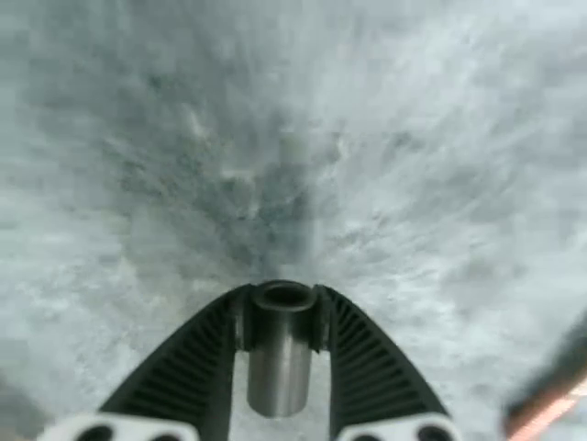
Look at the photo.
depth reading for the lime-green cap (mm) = not in frame
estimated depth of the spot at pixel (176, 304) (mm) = 149
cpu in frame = no
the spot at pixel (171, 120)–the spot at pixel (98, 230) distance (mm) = 47
